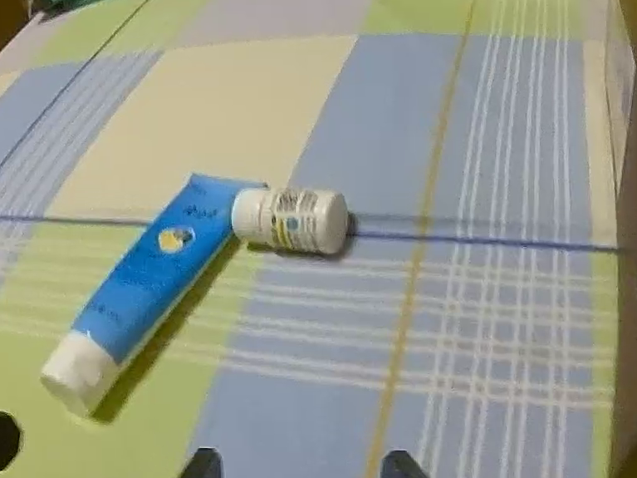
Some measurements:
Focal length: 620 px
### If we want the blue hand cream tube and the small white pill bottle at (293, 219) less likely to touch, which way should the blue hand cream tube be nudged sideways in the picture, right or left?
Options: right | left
left

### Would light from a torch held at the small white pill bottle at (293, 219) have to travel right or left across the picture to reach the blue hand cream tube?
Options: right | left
left

